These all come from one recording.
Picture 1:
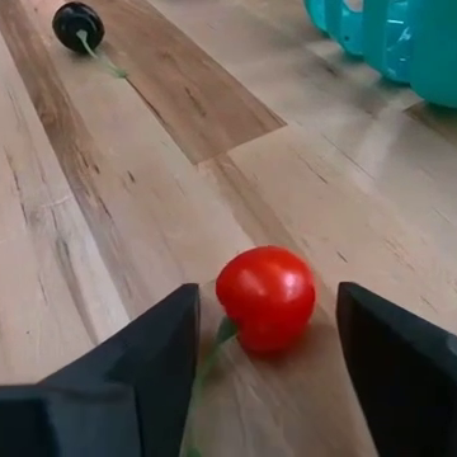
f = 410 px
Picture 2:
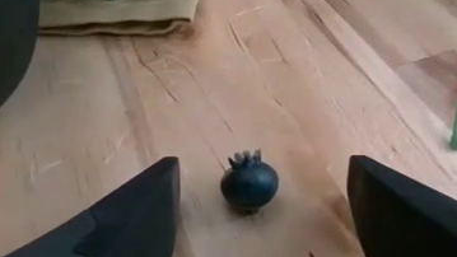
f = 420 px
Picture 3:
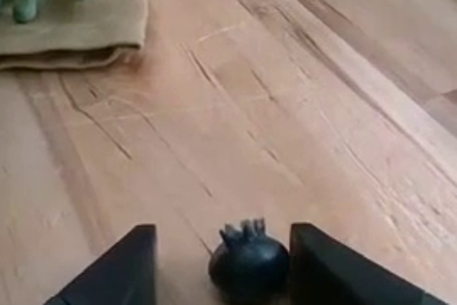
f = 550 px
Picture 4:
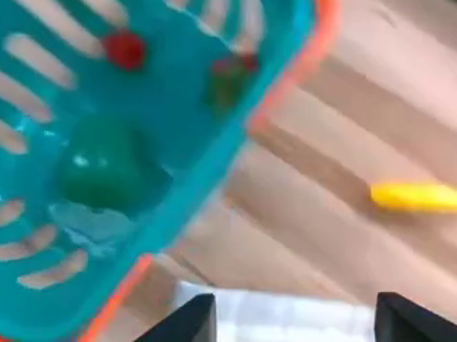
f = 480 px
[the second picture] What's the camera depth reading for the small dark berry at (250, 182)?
10.7 centimetres
